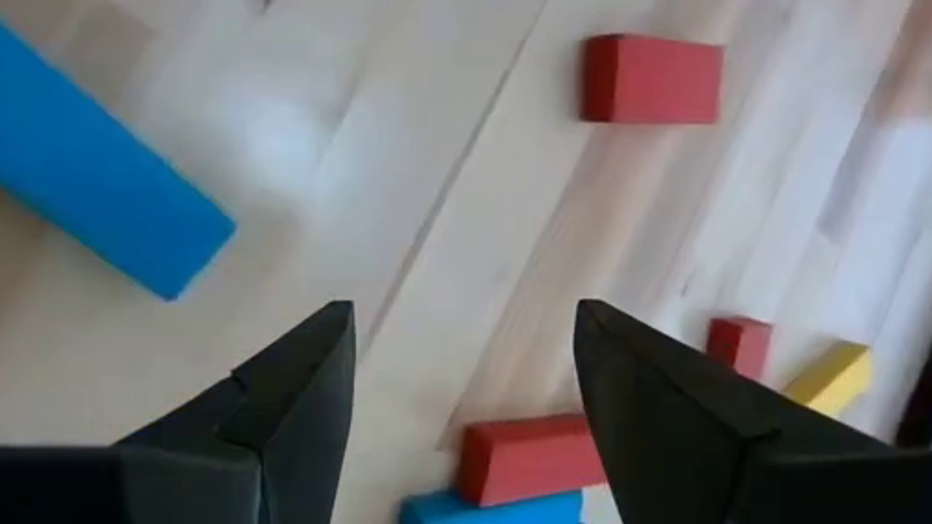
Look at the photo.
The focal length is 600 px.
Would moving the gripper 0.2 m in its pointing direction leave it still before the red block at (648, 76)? No
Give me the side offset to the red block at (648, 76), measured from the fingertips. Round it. 7 cm to the right.
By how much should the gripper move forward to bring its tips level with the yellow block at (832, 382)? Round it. The yellow block at (832, 382): 18 cm.
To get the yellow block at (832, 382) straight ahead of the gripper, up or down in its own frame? It's down.
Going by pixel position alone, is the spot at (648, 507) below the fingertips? Yes.
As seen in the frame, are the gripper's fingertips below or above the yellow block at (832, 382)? In the frame, the gripper's fingertips are above the yellow block at (832, 382).
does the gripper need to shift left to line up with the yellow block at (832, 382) No
